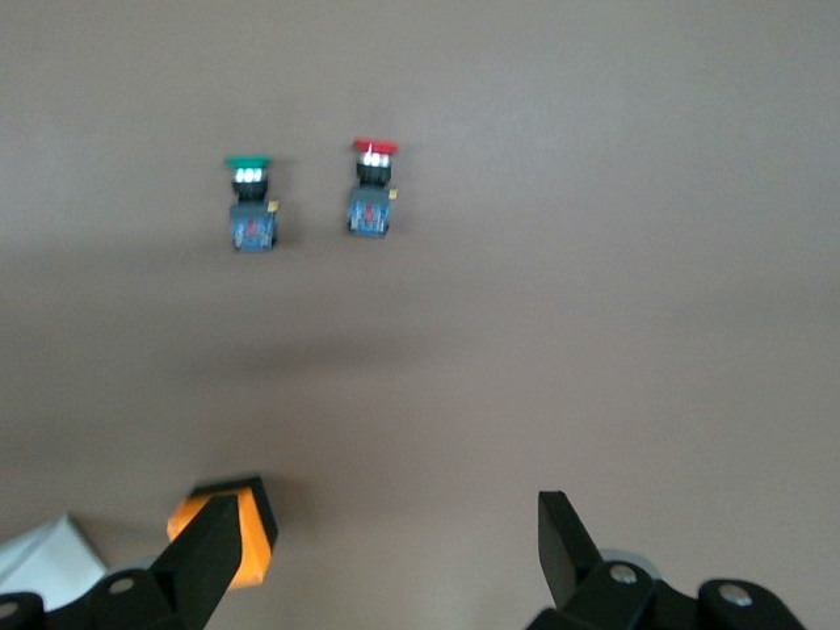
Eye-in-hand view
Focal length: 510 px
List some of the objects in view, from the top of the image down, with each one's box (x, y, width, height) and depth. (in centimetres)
small blue toy figure: [346, 138, 52, 100]; 43.2 cm
small blue toy figure: [226, 155, 52, 97]; 43.3 cm

